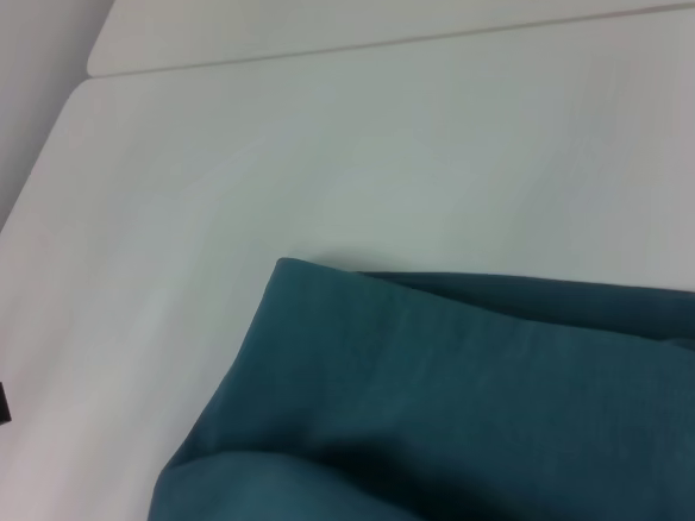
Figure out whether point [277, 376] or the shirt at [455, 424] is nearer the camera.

the shirt at [455, 424]

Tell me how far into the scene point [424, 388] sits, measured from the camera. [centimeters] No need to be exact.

33cm

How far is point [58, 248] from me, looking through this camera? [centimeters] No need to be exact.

61cm

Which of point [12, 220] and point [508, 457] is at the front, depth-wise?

point [508, 457]

